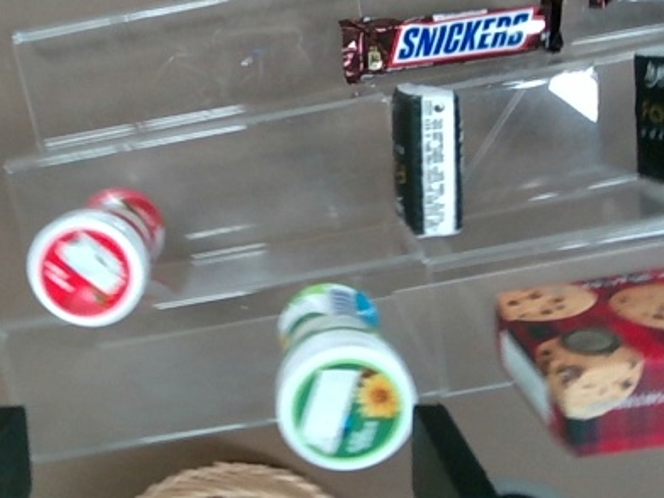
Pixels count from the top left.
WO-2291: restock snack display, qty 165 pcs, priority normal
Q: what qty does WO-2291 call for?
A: WO-2291 calls for 165 pcs.
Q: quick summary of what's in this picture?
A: A clear tiered display stand holds a Snickers bar, a dark pack with a white label, two white-lidded containers and a red cookie box, with part of a woven item at the bottom edge.
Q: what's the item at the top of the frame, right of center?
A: It's a Snickers bar in a dark brown wrapper.
Q: Estimate depth: the green gum at <343, 391>. Report lengths in mm.
A: 258 millimetres.
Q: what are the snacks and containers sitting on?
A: They're sitting on a clear plastic tiered stand.
